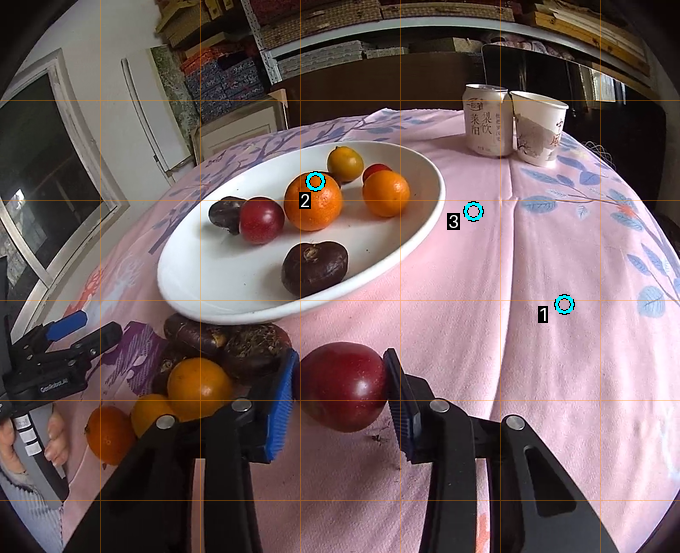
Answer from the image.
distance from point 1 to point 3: 4.3 inches
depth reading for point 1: 4.5 inches
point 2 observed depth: 7.2 inches
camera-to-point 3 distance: 7.5 inches
